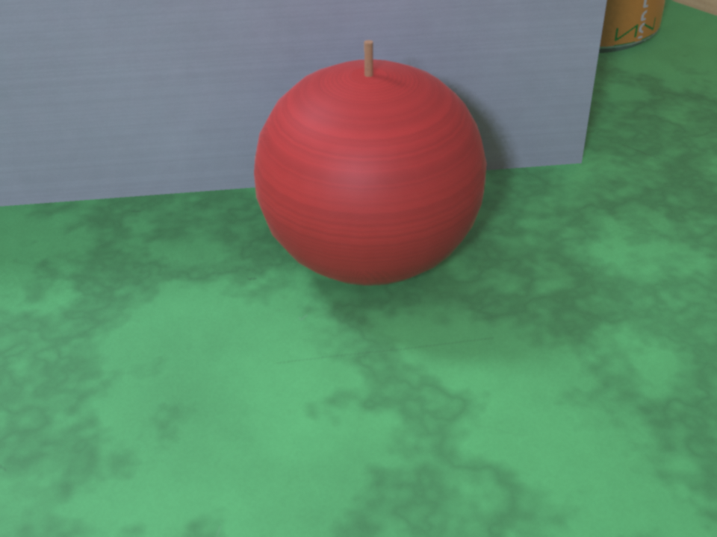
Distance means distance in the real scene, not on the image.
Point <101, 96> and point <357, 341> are 12.5 cm apart.
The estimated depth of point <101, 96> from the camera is 31.0 cm.
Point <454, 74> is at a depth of 32.0 cm.
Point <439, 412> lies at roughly 24.8 cm from the camera.
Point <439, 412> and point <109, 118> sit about 15.7 cm from each other.
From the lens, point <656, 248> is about 30.5 cm away.
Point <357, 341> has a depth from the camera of 27.1 cm.
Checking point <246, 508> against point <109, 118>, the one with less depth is point <246, 508>.
